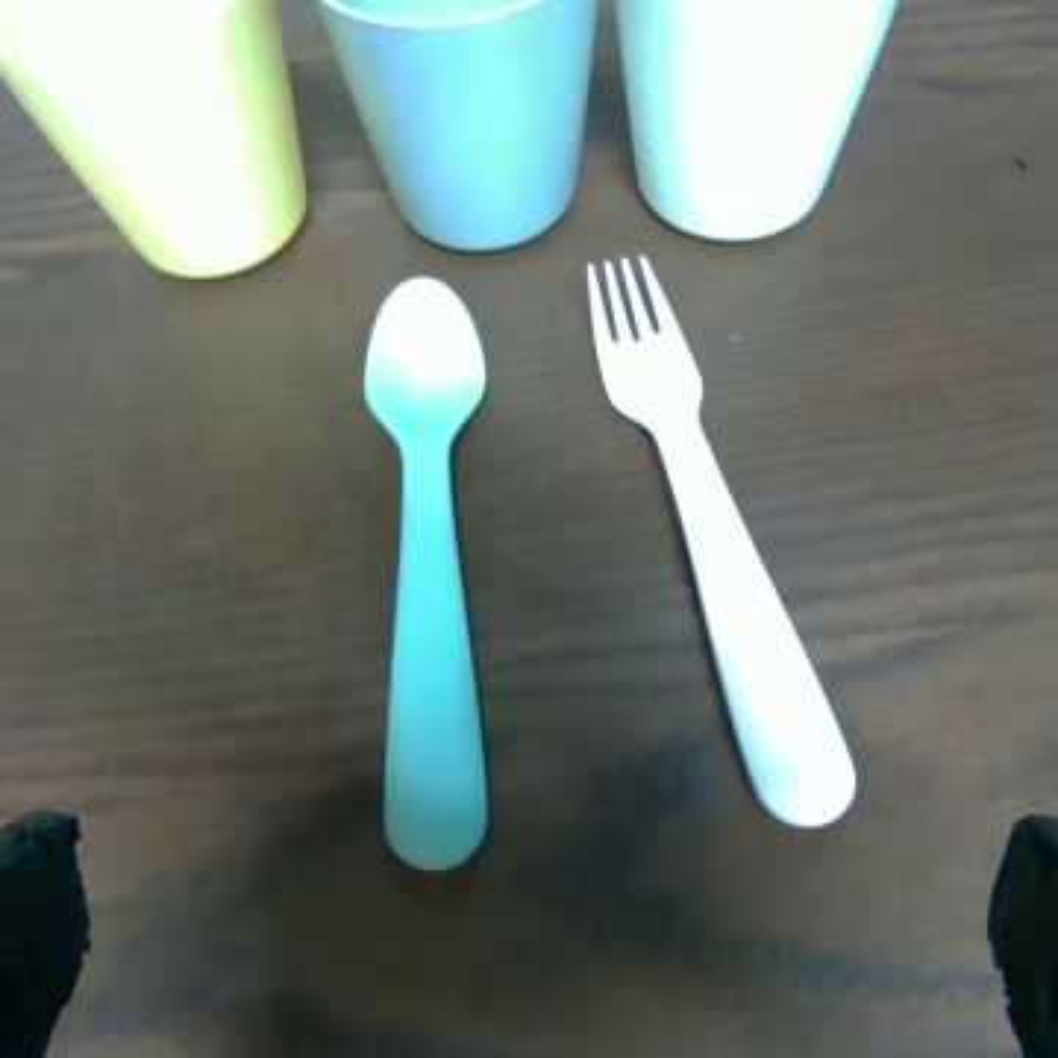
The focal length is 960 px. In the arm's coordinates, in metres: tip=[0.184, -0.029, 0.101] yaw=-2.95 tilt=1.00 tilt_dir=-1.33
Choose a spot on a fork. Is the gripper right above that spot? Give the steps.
Fork: at (794, 750)
Where the gripper would land: (555, 986)
Error right in the image ≈ 0.052 m
Error up in the image ≈ 0.045 m
Image right, in the arm's axes = (cos(yaw), sin(yaw)) = (cos(-2.95), sin(-2.95)) = (-0.982, -0.190)
Image up, in the arm's axes = (-sin(yaw), cos(yaw)) = (0.190, -0.982)
Move = error right × image right + error up × image up = 0.052 × (-0.982, -0.190) + 0.045 × (0.190, -0.982) = (-0.043, -0.054) m
Target = tip + move = (0.184, -0.029) + (-0.043, -0.054) = (0.141, -0.083) m
Distance to move = √((-0.043)² + (-0.054)²) = 0.069 m
Lined up (within 0.02 m)? 0.069 ≥ 0.02, so no
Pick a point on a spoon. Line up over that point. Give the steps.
Spoon: at (421, 348)
Where the gripper would land: (555, 986)
Error right in the image ≈ -0.034 m
Error up in the image ≈ 0.159 m
Image right, in the arm's axes = (cos(yaw), sin(yaw)) = (cos(-2.95), sin(-2.95)) = (-0.982, -0.190)
Image up, in the arm's axes = (-sin(yaw), cos(yaw)) = (0.190, -0.982)
Move = error right × image right + error up × image up = -0.034 × (-0.982, -0.190) + 0.159 × (0.190, -0.982) = (0.064, -0.150) m
Target = tip + move = (0.184, -0.029) + (0.064, -0.150) = (0.248, -0.179) m
Distance to move = √(0.064² + (-0.150)²) = 0.163 m
Lined up before moving (within 0.02 m)? 0.163 ≥ 0.02, so no
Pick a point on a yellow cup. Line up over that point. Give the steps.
Yellow cup: at (148, 77)
Where the gripper would land: (555, 986)
Error right in the image ≈ -0.093 m
Error up in the image ≈ 0.189 m
Image right, in the arm's axes = (cos(yaw), sin(yaw)) = (cos(-2.95), sin(-2.95)) = (-0.982, -0.190)
Image up, in the arm's axes = (-sin(yaw), cos(yaw)) = (0.190, -0.982)
Move = error right × image right + error up × image up = -0.093 × (-0.982, -0.190) + 0.189 × (0.190, -0.982) = (0.127, -0.168) m
Target = tip + move = (0.184, -0.029) + (0.127, -0.168) = (0.311, -0.197) m
Distance to move = √(0.127² + (-0.168)²) = 0.211 m
Lined up before moving (within 0.02 m)? 0.211 ≥ 0.02, so no
